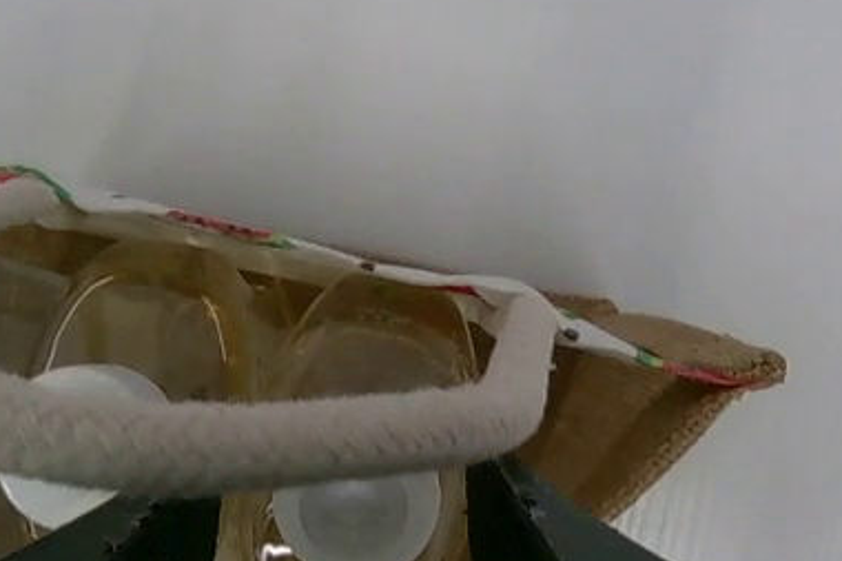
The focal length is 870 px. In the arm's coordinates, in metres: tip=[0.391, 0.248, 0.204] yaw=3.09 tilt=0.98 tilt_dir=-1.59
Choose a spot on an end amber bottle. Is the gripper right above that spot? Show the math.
End amber bottle: at (362, 355)
Where the gripper would land: (339, 446)
Gap right in the picture ~ 0.003 m
Gap up in the picture ~ 0.018 m
Picture right, in the arm's axes = (cos(yaw), sin(yaw)) = (cos(3.09), sin(3.09)) = (-0.999, 0.052)
Picture up, in the arm's axes = (-sin(yaw), cos(yaw)) = (-0.052, -0.999)
Move = gap right * picture right + gap up * picture up = 0.003 * (-0.999, 0.052) + 0.018 * (-0.052, -0.999) = (-0.004, -0.018) m
Target = tip + move = (0.391, 0.248) + (-0.004, -0.018) = (0.387, 0.230) m
Distance to move = sqrt((-0.004)**2 + (-0.018)**2) = 0.018 m
Lined up (within 0.02 m)? 0.018 < 0.02, so yes
